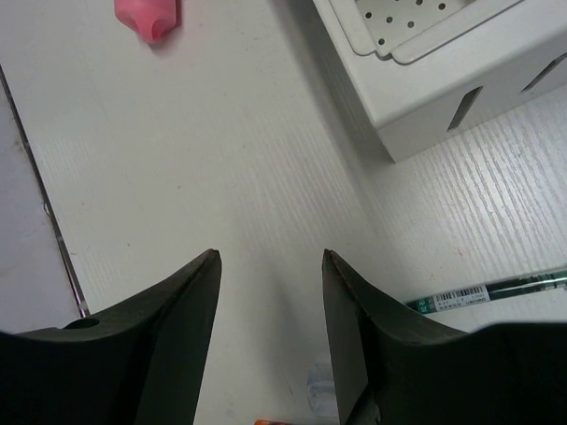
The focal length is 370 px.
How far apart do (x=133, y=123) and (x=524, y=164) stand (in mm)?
281

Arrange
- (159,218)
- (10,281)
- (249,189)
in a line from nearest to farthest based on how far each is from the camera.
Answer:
(249,189)
(159,218)
(10,281)

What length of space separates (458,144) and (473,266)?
0.242 ft

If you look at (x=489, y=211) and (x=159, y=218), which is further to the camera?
(x=159, y=218)

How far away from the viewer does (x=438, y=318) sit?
0.223 m

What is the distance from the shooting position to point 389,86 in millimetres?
107

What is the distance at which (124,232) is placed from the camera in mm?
307

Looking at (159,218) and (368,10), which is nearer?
(368,10)

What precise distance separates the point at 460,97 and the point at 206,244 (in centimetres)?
20.9

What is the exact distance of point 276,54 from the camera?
0.840 ft

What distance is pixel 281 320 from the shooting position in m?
0.260

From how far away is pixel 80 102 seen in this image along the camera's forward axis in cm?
32.0

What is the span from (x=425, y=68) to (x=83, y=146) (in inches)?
12.04

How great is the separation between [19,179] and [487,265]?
40.0 centimetres

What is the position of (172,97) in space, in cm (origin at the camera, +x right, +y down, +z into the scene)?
(-8.7, -9.0, 28.7)

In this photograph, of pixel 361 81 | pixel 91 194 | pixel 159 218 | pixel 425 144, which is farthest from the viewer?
pixel 91 194

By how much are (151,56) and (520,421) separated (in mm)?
323

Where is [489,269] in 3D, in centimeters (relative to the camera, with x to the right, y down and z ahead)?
(12.2, 3.4, 21.3)

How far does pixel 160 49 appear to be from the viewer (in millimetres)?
289

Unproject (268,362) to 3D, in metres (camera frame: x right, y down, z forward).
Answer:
(-0.011, 0.110, 0.265)

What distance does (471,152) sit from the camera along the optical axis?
0.705ft

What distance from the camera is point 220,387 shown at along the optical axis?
279 millimetres

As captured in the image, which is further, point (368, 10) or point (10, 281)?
point (10, 281)
